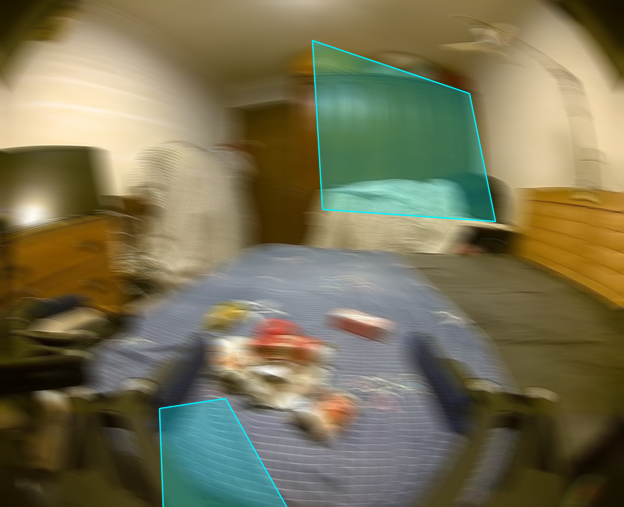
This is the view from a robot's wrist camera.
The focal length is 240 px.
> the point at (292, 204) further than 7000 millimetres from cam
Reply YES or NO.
NO
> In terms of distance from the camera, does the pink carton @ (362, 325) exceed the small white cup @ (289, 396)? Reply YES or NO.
YES
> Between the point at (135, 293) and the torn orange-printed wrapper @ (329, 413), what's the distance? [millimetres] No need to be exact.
Best guess: 1217 millimetres.
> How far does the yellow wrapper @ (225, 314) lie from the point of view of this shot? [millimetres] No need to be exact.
About 536 millimetres from the camera.
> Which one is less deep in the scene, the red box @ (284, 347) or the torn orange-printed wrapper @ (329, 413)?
The nearer one is the torn orange-printed wrapper.
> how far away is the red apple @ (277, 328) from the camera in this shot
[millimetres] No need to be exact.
Its depth is about 452 millimetres.
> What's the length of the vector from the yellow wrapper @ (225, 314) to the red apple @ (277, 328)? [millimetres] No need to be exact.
I get 162 millimetres.
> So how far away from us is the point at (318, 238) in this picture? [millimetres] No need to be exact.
The depth is 1686 millimetres.
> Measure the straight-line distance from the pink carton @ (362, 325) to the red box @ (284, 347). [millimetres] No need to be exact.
Looks like 235 millimetres.
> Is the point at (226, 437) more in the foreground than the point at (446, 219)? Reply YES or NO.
YES
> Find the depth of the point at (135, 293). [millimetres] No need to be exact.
Somewhere near 1013 millimetres.
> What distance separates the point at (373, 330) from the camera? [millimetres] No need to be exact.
It's roughly 505 millimetres from the lens.
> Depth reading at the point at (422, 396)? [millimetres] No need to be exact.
I'd say 319 millimetres.
